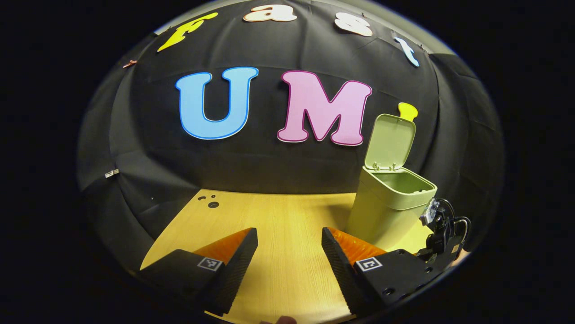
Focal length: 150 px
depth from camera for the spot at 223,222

~47.0cm

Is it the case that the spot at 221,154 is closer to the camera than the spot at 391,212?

Nope

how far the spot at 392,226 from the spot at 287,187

~46.4cm

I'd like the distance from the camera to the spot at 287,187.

~63.6cm

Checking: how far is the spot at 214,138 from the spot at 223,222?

~36.3cm

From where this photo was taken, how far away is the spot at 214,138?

~48.2cm

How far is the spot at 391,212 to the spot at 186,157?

~75.6cm

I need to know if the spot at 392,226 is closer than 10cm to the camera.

Nope

